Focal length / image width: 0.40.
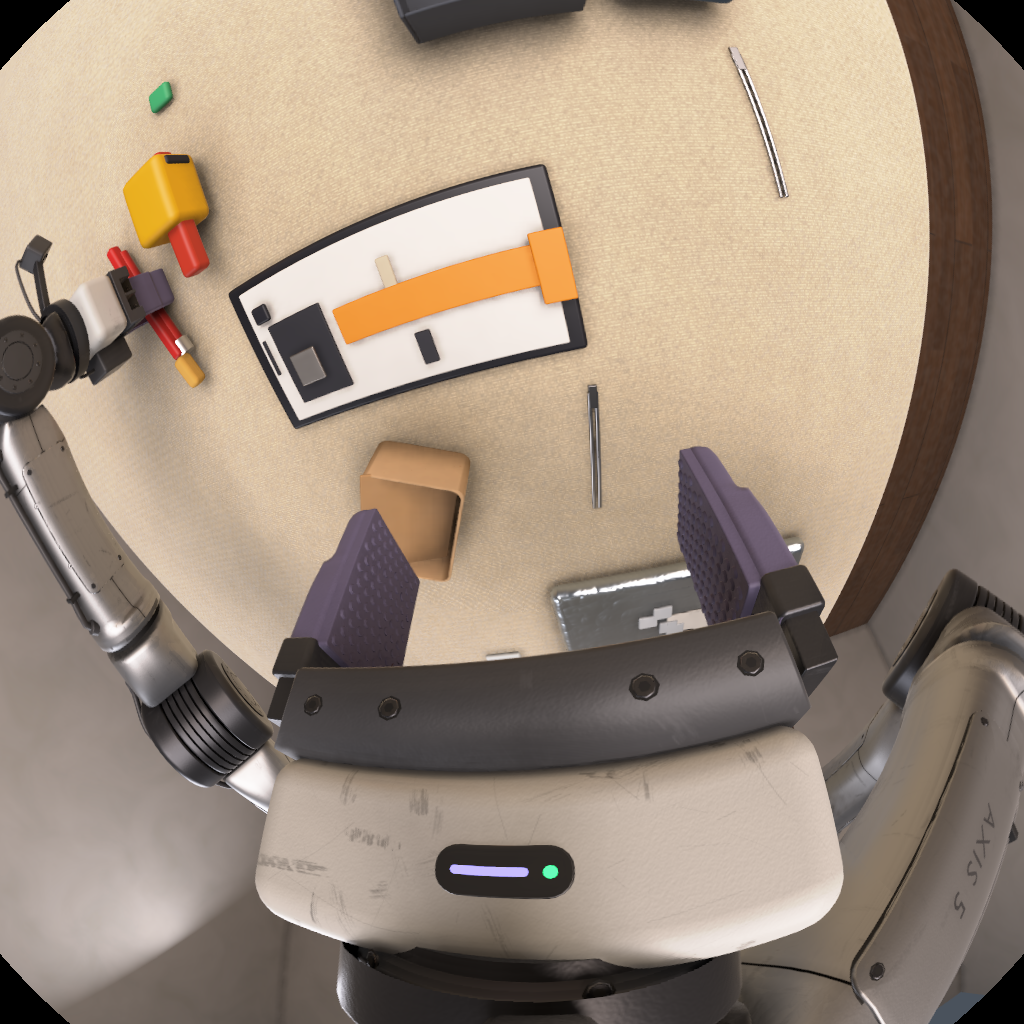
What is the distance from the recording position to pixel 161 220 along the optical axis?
0.536ft

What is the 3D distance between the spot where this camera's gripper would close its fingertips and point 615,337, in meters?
0.23

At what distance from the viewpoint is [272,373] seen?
1.014 feet

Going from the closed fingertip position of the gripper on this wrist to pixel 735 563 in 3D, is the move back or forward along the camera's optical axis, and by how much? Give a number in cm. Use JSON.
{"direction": "back", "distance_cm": 5.3}

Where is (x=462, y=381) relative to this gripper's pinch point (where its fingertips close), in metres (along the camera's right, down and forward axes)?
(-0.048, -0.113, 0.198)

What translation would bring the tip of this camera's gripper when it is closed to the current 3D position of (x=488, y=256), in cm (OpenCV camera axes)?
(-2.3, -18.4, 11.7)

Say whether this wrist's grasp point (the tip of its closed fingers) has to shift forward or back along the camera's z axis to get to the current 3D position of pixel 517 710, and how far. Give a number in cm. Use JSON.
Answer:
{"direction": "back", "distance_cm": 7.2}

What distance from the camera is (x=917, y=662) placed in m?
0.14

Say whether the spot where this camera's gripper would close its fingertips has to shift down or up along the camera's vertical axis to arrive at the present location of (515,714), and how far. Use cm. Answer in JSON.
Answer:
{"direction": "down", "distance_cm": 2.8}

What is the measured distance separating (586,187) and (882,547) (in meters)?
2.32

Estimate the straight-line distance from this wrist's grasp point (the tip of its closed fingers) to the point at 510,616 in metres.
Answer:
0.43

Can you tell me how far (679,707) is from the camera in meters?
0.05

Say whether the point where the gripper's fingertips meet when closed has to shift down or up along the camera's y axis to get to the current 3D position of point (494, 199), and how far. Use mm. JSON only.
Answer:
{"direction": "up", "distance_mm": 220}

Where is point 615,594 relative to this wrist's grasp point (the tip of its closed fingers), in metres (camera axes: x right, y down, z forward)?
(0.116, 0.094, 0.338)

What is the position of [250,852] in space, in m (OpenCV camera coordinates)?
(-1.541, 2.007, 1.442)

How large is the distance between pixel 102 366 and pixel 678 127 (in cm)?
47.6

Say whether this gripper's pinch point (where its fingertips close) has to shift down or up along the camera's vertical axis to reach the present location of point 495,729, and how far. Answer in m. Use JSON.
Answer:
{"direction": "down", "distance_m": 0.030}

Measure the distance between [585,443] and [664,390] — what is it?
8.7 cm

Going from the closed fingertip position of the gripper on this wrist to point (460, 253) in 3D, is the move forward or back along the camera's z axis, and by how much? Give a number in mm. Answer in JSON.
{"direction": "forward", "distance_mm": 119}

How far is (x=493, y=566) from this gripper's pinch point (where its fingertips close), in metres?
0.35
